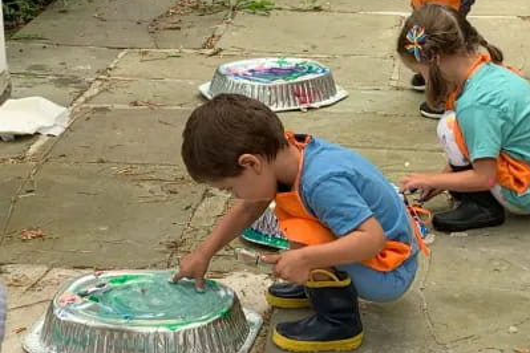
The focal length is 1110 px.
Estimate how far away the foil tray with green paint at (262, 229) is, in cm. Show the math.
Edges: (269, 205), (286, 249)
Real span ≈ 16.3 cm
Span in the image = √((286 - 269)² + (249 - 205)²) = 47 px
Distance from the camera = focal length · real span / span in the image = 1110 · 16.3 / 47 = 385.0 cm
